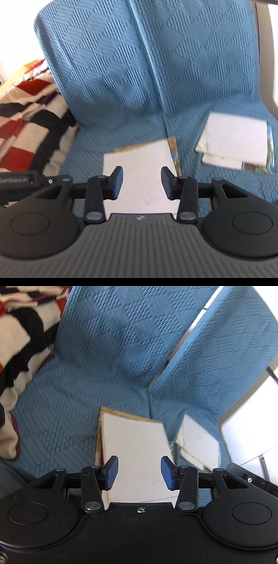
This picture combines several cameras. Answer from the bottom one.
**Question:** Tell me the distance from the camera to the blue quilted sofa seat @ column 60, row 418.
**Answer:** around 354 millimeters

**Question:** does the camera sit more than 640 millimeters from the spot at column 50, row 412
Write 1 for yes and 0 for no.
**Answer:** 0

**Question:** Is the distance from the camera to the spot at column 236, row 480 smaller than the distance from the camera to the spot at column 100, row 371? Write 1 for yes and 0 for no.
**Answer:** 1

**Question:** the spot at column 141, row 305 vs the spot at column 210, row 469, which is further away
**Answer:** the spot at column 210, row 469

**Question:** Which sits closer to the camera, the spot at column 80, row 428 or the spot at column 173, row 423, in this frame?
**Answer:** the spot at column 80, row 428

